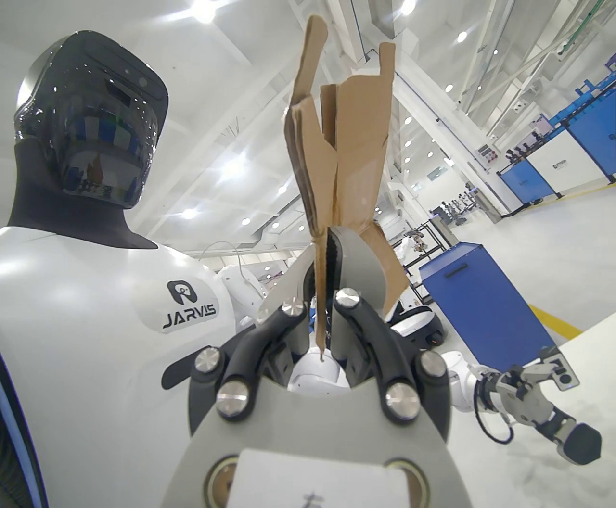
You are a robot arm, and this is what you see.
1. Say how far the spot at pixel 136,32 is from the spot at pixel 237,92.
Options: 1.57 m | 3.35 m
1.57 m
2. What's the depth of the spot at pixel 136,32 in this frame?
Options: 2.55 m | 1.49 m
2.55 m
3. I'd like to know how much farther the spot at pixel 510,198 is than the spot at pixel 377,14 from where the camera is.
Options: 0.89 m | 2.75 m | 0.51 m | 1.56 m
0.89 m
4. Please compare the spot at pixel 206,200 and the spot at pixel 563,313 and say which is nearer to the camera.
Options: the spot at pixel 206,200 | the spot at pixel 563,313
the spot at pixel 563,313
5. Is the gap between the camera and the spot at pixel 237,92 smaller than 2.8 m?
Options: Yes | No
No
6. How far is the spot at pixel 521,81 from where the picture was taken?
Options: 7.87 m | 2.64 m | 4.56 m
4.56 m
7. Quick check: how far is the spot at pixel 563,313 from the spot at pixel 206,200?
Options: 8.81 m | 14.13 m | 5.49 m | 3.43 m
5.49 m
